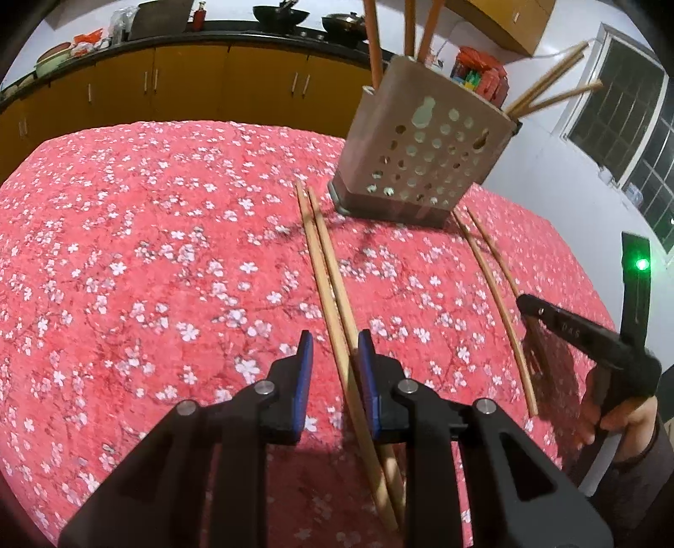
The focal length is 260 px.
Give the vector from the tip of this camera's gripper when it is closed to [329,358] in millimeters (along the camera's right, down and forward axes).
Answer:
(-3, 11, 6)

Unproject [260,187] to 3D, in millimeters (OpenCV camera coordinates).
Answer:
(-66, -77, 213)

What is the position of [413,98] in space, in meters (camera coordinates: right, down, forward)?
(0.052, -0.120, 0.141)

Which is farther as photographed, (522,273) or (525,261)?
(525,261)

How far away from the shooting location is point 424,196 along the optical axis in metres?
0.225

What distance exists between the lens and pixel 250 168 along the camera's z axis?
0.229 meters

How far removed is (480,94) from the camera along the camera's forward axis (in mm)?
1301

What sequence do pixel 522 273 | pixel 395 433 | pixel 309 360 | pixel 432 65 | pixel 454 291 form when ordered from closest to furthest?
pixel 395 433 < pixel 309 360 < pixel 454 291 < pixel 522 273 < pixel 432 65

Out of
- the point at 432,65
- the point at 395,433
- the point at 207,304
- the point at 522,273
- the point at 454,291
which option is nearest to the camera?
the point at 395,433

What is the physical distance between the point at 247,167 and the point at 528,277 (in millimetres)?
365

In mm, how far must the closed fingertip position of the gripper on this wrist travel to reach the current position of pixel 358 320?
32

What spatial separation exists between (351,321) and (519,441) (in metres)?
0.113

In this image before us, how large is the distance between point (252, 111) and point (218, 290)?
1.274 m

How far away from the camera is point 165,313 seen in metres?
0.119

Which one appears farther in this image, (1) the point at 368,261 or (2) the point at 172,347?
(1) the point at 368,261

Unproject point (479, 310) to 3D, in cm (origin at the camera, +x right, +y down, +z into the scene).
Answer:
(12.5, 3.1, 19.9)

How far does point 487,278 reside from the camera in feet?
0.766

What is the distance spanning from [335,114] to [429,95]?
1.253 m

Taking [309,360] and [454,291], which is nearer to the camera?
[309,360]

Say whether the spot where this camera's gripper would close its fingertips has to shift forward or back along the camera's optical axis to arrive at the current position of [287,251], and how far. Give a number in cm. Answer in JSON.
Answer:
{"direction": "forward", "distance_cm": 4.5}

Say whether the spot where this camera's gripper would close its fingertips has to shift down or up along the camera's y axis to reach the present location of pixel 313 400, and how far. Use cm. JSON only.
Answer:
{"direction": "down", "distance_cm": 2.8}

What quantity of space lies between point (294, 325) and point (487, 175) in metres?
2.147

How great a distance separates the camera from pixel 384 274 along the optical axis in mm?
190

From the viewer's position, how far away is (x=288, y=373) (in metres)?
0.086

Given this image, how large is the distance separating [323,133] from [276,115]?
277 mm

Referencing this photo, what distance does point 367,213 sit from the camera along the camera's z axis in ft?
0.744

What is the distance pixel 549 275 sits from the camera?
12.34 inches
